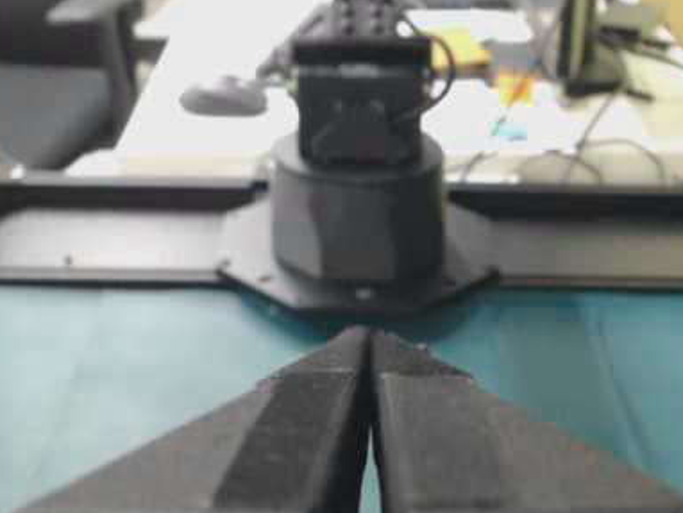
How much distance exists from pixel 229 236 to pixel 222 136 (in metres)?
0.354

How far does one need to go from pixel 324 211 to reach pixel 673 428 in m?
0.269

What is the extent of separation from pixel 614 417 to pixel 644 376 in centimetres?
5.1

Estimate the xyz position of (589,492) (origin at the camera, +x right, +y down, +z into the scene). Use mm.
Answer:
(19, 18, 88)

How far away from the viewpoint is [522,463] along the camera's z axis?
0.096 metres

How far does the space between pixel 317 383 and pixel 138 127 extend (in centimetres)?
112.8

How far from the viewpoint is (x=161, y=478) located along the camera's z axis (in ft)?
0.304

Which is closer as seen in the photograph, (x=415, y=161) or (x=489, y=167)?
(x=415, y=161)

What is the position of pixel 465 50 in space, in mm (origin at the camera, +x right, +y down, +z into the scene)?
(141, -232, 1326)

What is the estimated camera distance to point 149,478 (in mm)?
93

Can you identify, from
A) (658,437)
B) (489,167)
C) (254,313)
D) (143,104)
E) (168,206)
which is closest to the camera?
(658,437)

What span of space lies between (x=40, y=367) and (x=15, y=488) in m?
0.125

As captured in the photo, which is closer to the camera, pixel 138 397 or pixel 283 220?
pixel 138 397

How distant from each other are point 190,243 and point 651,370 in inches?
14.26

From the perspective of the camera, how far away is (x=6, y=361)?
0.738 meters

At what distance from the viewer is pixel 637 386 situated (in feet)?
2.309

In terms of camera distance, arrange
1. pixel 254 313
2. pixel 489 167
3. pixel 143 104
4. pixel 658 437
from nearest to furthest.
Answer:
1. pixel 658 437
2. pixel 254 313
3. pixel 489 167
4. pixel 143 104

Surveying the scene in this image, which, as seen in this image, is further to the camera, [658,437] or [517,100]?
[517,100]

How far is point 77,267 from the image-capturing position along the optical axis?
33.22 inches

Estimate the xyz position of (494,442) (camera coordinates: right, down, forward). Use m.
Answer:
(0.014, 0.017, 0.102)

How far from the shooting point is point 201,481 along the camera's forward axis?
0.303 feet

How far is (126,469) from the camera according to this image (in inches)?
3.75

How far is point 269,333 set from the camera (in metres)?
0.765
